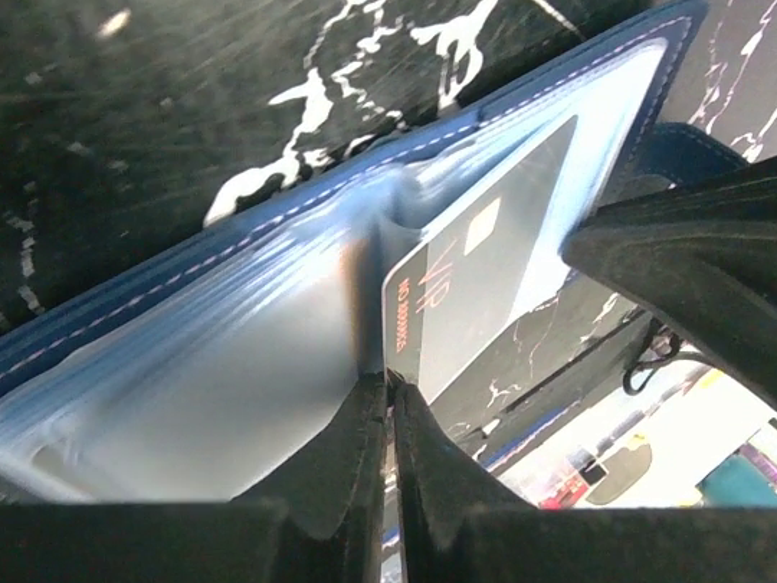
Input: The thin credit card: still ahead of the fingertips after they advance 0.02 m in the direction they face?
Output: No
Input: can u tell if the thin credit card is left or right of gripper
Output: Right
